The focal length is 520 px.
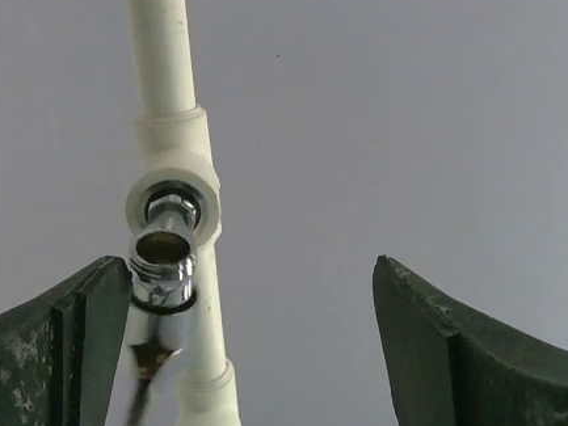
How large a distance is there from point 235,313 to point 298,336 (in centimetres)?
8.5

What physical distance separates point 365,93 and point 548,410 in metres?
0.563

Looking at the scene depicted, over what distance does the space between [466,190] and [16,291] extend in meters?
0.548

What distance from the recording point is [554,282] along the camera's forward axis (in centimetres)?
67.6

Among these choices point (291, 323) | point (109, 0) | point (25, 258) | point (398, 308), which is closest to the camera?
point (398, 308)

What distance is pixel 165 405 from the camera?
65.8 centimetres

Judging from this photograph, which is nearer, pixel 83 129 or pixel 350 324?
pixel 83 129

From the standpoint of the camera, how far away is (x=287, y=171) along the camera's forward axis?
598 millimetres

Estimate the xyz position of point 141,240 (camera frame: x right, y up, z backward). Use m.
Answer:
(-0.042, -0.008, -0.149)

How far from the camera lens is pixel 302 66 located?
1.878 ft

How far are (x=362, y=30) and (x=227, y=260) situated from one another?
0.306m

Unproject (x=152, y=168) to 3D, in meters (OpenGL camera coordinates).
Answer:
(-0.052, 0.018, -0.200)

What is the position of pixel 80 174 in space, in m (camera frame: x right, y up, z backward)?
(-0.229, 0.043, -0.570)

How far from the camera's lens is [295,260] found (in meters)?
0.625

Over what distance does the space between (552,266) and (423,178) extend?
0.707 feet

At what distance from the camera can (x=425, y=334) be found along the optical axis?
0.302ft

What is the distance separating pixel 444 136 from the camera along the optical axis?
2.008ft

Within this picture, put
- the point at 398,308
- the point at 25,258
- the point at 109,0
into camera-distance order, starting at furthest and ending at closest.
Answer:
1. the point at 25,258
2. the point at 109,0
3. the point at 398,308

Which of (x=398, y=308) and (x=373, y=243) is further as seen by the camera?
(x=373, y=243)

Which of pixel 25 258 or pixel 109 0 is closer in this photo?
pixel 109 0

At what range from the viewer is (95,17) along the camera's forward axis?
536 millimetres

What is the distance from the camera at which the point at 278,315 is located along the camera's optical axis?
0.639 m

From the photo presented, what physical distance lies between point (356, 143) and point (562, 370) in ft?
1.789
